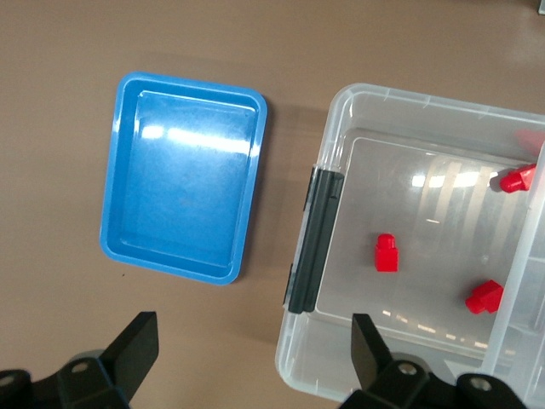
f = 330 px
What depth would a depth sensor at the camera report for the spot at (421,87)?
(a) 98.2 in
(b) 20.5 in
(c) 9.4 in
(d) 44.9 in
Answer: b
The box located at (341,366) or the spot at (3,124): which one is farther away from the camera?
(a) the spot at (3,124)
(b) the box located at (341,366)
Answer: a
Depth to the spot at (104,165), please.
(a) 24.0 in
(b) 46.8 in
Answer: a
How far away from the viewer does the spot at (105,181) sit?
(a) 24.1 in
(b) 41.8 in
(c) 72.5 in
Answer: a
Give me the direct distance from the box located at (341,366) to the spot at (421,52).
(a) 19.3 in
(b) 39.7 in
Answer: a
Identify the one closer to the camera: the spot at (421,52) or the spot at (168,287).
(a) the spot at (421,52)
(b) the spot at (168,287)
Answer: a
